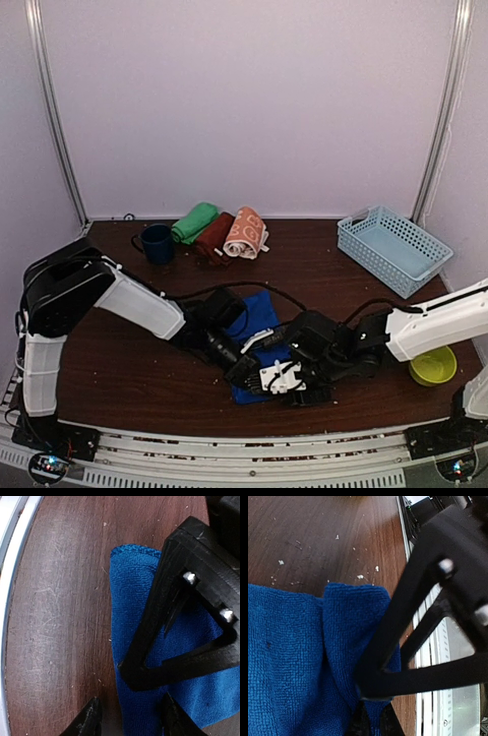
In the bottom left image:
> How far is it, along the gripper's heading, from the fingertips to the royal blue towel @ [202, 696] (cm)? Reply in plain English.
Measured along the approach axis, the fingertips are short of the royal blue towel @ [202, 696] by 1.4 cm.
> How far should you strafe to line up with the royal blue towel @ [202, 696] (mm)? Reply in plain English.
The left/right displacement of the royal blue towel @ [202, 696] relative to the tool tip is 53 mm to the right.
